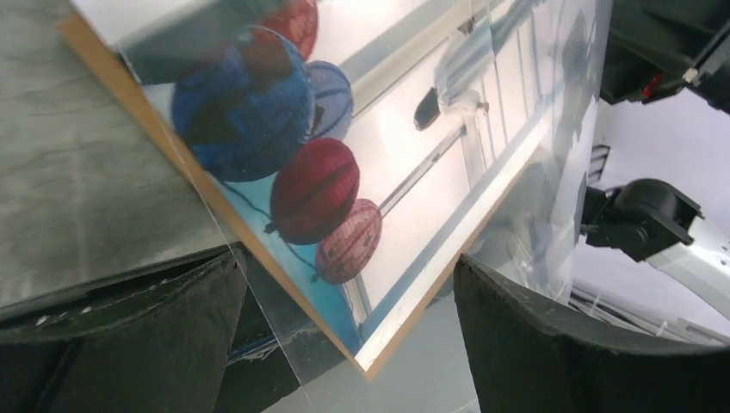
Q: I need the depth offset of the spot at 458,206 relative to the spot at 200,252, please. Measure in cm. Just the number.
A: 15.4
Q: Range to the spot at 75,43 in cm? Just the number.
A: 11.7
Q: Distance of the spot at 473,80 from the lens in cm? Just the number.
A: 28.2
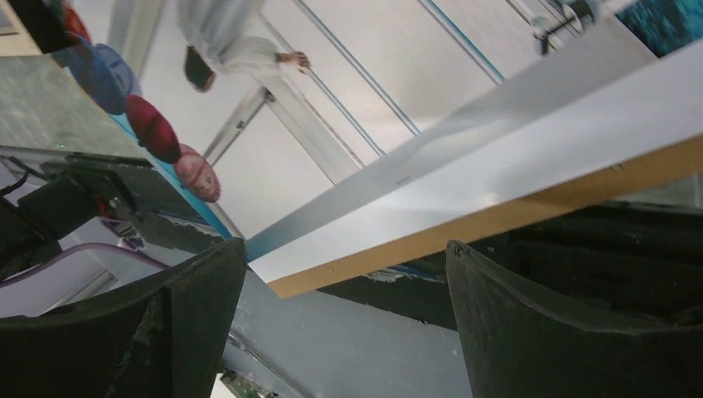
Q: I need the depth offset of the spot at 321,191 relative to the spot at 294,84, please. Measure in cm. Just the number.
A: 4.1
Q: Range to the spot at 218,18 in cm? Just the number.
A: 18.6
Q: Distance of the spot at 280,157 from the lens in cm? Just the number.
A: 22.8
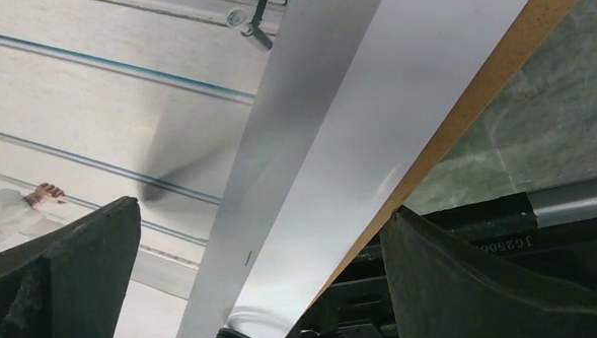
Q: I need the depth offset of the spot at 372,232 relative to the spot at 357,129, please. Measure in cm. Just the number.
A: 2.6
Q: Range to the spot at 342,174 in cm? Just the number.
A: 12.8
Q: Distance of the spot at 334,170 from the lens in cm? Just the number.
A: 12.8
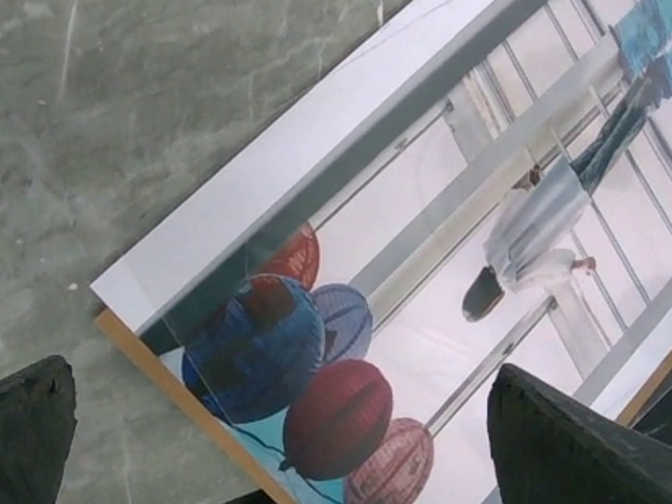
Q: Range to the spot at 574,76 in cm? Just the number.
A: 38.2
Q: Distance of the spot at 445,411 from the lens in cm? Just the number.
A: 37.7
